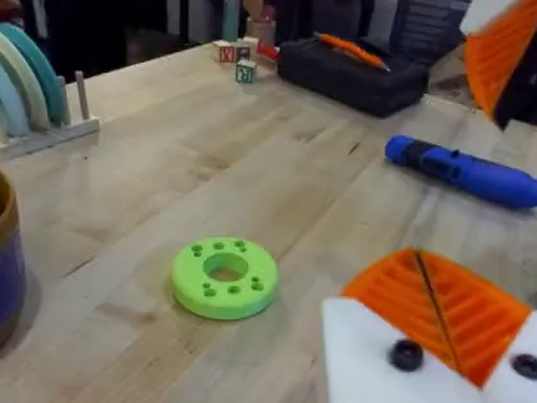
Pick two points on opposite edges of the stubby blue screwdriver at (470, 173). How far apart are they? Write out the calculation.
Real size: about 4.5 cm
Endpoints: (465, 191), (476, 157)
Apparent size = sqrt((476 - 465)^2 + (191 - 157)^2) = 36 px
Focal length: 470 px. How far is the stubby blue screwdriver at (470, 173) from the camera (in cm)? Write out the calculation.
Distance = focal length * real size / apparent size = 470 * 4.5 / 36 = 58.8 cm
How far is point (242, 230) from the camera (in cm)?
47.5
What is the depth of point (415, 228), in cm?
52.8
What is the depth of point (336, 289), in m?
0.425
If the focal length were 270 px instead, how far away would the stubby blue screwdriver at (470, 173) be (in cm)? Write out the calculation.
Distance = focal length * real size / apparent size = 270 * 4.5 / 36 = 33.8 cm
